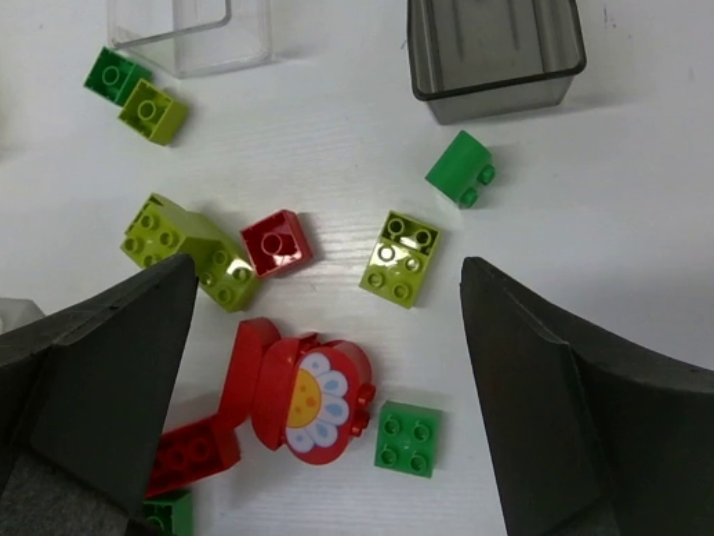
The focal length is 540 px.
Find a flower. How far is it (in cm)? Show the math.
Location: (316, 410)
Endpoints: (310, 449), (330, 364)
Apparent size = sqrt((330 - 310)^2 + (449 - 364)^2) = 87 px
Actual size: about 4.7 cm
Distance from the camera = focal length * actual size / apparent size = 540 * 4.7 / 87 = 29.2 cm
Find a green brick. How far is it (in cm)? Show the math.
Location: (409, 428)
Endpoints: (401, 471), (414, 406)
Apparent size = sqrt((414 - 401)^2 + (471 - 406)^2) = 66 px
Actual size: about 3.4 cm
Distance from the camera = focal length * actual size / apparent size = 540 * 3.4 / 66 = 27.8 cm
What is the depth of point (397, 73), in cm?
33.6
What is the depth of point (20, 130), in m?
0.41
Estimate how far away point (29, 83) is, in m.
0.41
